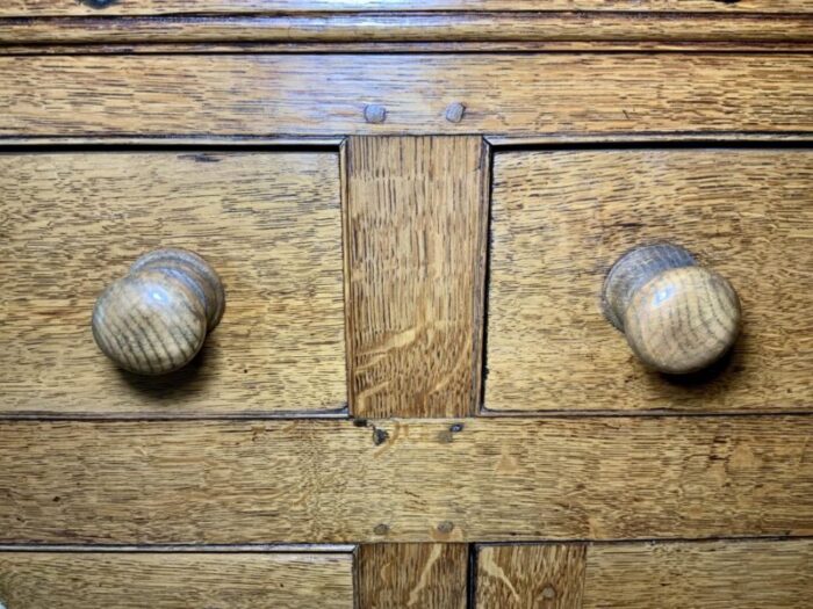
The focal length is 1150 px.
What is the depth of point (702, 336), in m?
0.428
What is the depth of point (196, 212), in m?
0.464
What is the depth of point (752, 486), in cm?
50.9
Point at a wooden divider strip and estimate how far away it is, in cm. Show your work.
Position in the image: (416, 274)
Edge pixels: (414, 415), (421, 137)
Apparent size = sqrt((421 - 414)**2 + (415 - 137)**2) = 278 px
Actual size ~ 11.5 cm
Distance = focal length * actual size / apparent size = 1150 * 11.5 / 278 = 47.6 cm
